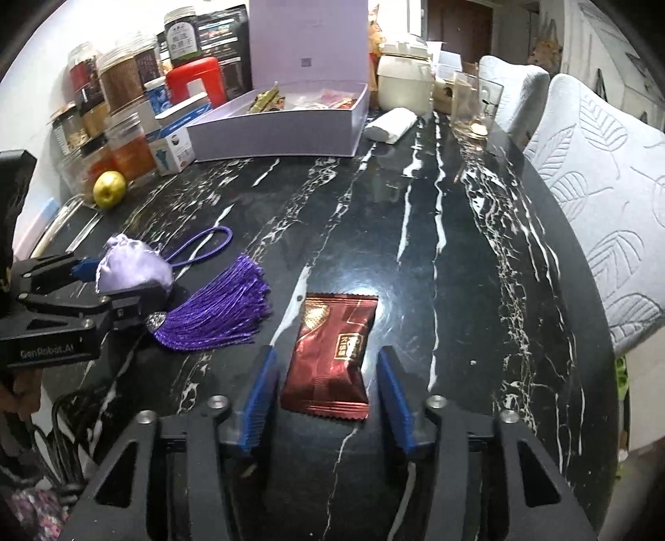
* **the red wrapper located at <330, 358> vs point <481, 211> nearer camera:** The red wrapper located at <330, 358>
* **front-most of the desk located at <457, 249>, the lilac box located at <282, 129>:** The desk
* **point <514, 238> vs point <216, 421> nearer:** Point <216, 421>
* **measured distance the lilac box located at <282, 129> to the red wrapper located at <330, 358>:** 0.252 m
